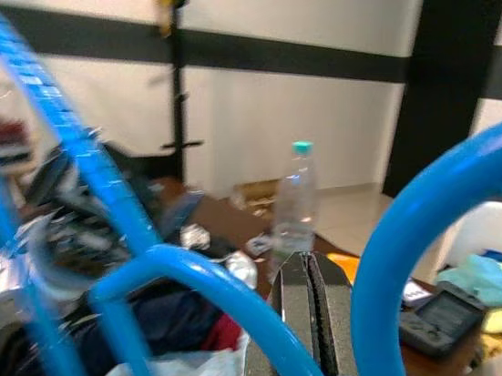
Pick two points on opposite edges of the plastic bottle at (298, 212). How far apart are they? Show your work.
Real size ≈ 7.5 cm
Edges: (274, 210), (316, 214)
Size in pixels = √((316 − 274)² + (214 − 210)²) = 42 px
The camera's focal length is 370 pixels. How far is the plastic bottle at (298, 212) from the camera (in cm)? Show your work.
Depth = focal length × real size / size in pixels = 370 × 7.5 / 42 = 66.1 cm
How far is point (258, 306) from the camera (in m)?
0.065
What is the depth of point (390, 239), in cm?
5.6
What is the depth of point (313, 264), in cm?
9.1
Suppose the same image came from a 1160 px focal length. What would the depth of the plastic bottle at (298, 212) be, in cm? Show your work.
Depth = focal length × real size / size in pixels = 1160 × 7.5 / 42 = 207.1 cm
